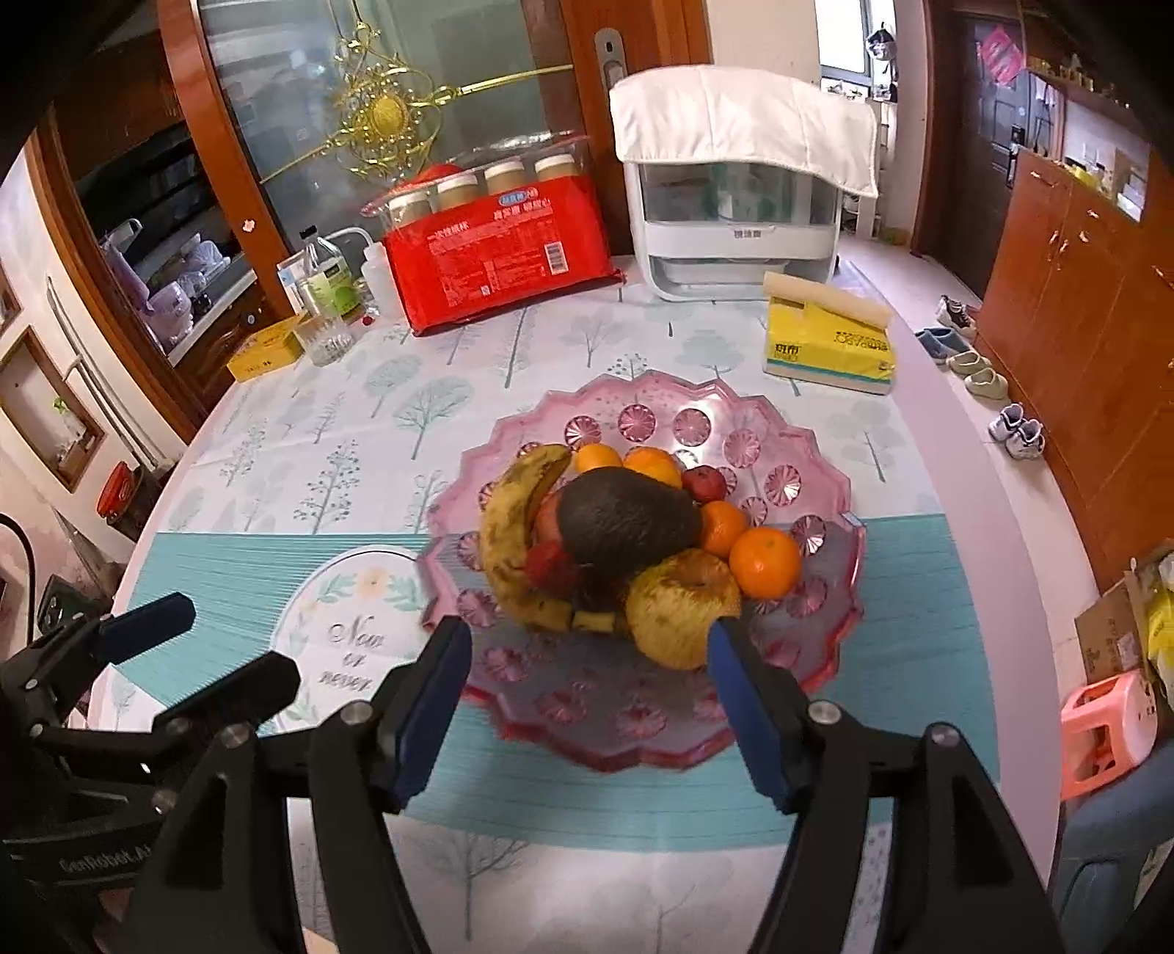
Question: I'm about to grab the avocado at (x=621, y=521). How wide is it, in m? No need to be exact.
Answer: ~0.07 meters

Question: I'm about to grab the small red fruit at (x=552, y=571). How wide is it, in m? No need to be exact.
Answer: ~0.03 meters

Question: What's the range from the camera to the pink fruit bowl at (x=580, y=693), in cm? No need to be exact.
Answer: ~24 centimeters

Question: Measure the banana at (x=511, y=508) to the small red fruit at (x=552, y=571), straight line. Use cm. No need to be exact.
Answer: ~6 centimeters

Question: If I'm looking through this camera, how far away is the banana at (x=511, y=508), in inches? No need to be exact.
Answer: ~11 inches

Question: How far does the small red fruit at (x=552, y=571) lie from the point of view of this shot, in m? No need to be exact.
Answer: ~0.25 meters

